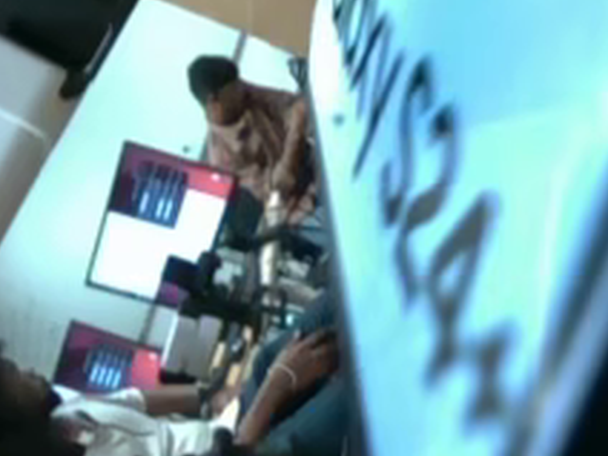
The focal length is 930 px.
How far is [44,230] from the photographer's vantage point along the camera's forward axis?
367.5 centimetres

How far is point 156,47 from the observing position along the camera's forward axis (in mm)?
3709

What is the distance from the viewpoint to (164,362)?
2.637 m

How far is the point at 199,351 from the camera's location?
2.638 metres

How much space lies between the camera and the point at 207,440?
1.878m

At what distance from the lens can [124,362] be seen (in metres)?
3.012
